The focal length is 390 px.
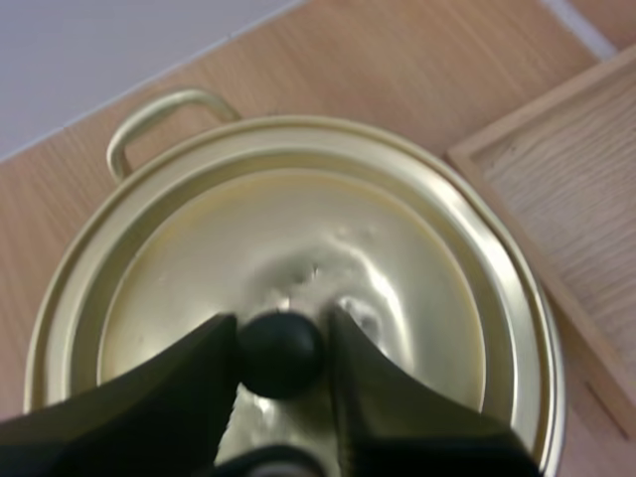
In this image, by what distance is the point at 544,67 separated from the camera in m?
0.234

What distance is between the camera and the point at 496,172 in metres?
0.209

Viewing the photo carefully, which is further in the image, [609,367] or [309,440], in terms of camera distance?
[609,367]

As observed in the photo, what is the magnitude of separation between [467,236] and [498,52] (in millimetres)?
165

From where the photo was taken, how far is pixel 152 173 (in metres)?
0.144

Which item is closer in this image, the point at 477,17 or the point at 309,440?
the point at 309,440

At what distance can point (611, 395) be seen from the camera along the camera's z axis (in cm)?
17.4

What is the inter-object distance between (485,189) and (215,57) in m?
0.189

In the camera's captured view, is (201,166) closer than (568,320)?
Yes

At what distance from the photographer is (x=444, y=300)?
5.29 inches

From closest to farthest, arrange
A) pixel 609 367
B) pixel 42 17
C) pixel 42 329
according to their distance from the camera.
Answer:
pixel 42 329 < pixel 609 367 < pixel 42 17

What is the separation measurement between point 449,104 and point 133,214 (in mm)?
185

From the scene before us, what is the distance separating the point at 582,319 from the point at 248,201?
0.156 m

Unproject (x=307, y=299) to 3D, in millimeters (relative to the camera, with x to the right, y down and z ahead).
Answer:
(-6, 23, 141)

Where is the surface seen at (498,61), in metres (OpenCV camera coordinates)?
(0.107, -0.109, 0.237)

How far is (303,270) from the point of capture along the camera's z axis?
0.143m

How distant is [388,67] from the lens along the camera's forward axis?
241 millimetres

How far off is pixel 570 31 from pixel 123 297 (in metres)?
0.290

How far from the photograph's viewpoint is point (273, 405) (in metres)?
0.125

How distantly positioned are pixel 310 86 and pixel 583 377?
8.60 inches

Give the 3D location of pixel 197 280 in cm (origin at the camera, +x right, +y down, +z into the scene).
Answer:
(-4.7, 1.6, 14.3)

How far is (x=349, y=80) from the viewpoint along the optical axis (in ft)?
0.790

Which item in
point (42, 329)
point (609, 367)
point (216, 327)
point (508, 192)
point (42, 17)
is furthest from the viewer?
point (42, 17)
